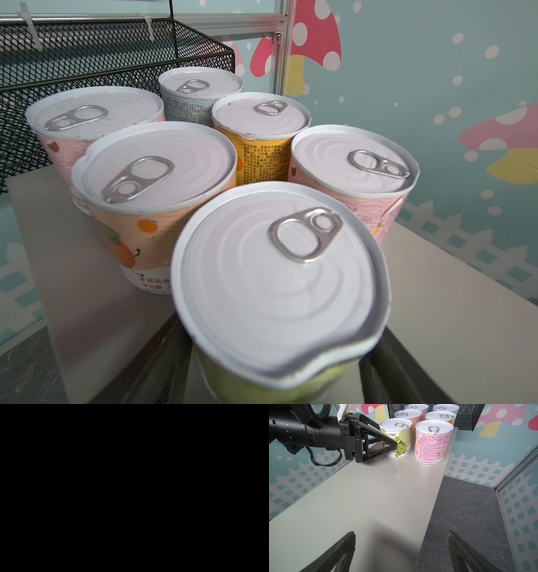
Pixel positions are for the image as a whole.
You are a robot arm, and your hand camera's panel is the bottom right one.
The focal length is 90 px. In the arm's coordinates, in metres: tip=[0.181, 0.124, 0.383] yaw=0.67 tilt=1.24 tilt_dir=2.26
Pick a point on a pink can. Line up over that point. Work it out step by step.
Pink can: at (432, 442)
Going straight down, the gripper lands at: (401, 545)
Error right in the picture ≈ 0.064 m
Error up in the picture ≈ 0.148 m
Picture right, in the arm's axes = (cos(yaw), sin(yaw)) = (cos(0.67), sin(0.67)) = (0.784, 0.621)
Picture up, in the arm's axes = (-sin(yaw), cos(yaw)) = (-0.621, 0.784)
Move = error right * picture right + error up * picture up = 0.064 * (0.784, 0.621) + 0.148 * (-0.621, 0.784) = (-0.042, 0.156) m
Goal = tip + move = (0.181, 0.124) + (-0.042, 0.156) = (0.139, 0.280) m
Distance to move = sqrt((-0.042)^2 + 0.156^2) = 0.162 m
Already lined up (within 0.02 m)? 0.162 >= 0.02, so no
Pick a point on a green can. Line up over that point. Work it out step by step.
Green can: at (397, 437)
Going straight down, the gripper lands at: (401, 545)
Error right in the picture ≈ -0.005 m
Error up in the picture ≈ 0.177 m
Picture right, in the arm's axes = (cos(yaw), sin(yaw)) = (cos(0.67), sin(0.67)) = (0.784, 0.621)
Picture up, in the arm's axes = (-sin(yaw), cos(yaw)) = (-0.621, 0.784)
Move = error right * picture right + error up * picture up = -0.005 * (0.784, 0.621) + 0.177 * (-0.621, 0.784) = (-0.114, 0.136) m
Goal = tip + move = (0.181, 0.124) + (-0.114, 0.136) = (0.067, 0.260) m
Distance to move = sqrt((-0.114)^2 + 0.136^2) = 0.177 m
Already lined up (within 0.02 m)? 0.177 >= 0.02, so no
